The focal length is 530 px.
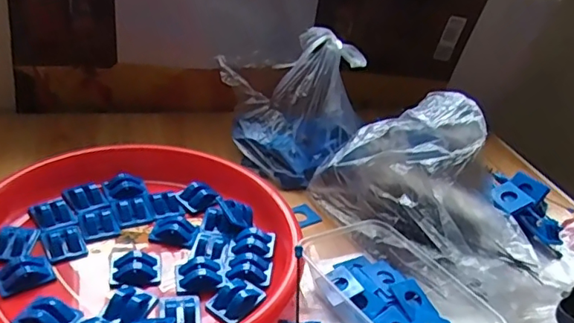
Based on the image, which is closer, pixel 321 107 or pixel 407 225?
pixel 407 225

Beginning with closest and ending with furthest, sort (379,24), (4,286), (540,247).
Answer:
(4,286) → (540,247) → (379,24)

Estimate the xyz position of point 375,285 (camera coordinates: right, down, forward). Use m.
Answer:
(0.081, 0.114, 0.491)

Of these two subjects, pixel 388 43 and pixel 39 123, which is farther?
pixel 388 43

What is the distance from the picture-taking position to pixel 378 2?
2.559 ft

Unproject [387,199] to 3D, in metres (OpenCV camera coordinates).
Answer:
(0.103, 0.039, 0.551)

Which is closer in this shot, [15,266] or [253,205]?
[15,266]

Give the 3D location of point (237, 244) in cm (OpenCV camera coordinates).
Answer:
(-4.8, 8.1, 52.3)

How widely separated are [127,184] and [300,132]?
0.225 meters

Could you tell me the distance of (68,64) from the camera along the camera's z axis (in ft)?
2.424

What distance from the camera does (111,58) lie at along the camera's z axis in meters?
0.750

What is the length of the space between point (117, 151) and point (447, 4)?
504mm

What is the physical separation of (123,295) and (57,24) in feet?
1.422

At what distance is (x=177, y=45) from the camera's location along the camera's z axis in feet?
2.690

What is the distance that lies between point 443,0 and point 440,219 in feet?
1.278

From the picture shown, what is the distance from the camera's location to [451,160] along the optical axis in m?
0.516

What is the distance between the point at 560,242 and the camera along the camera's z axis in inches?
23.41

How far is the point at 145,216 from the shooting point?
551 mm

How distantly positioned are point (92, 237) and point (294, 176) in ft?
0.779

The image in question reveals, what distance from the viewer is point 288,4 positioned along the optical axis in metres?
0.761

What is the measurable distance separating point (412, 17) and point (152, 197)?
1.533 ft

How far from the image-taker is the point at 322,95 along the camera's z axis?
635 mm

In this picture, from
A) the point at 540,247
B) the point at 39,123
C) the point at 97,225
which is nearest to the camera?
the point at 97,225
